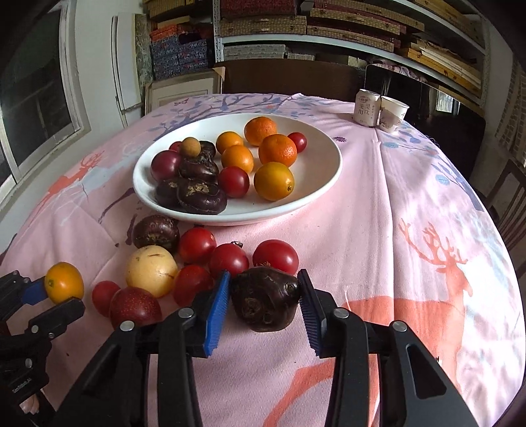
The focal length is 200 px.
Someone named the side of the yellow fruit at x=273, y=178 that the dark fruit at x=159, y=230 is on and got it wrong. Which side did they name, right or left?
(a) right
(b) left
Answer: a
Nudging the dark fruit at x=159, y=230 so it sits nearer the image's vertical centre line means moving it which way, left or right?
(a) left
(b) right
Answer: b
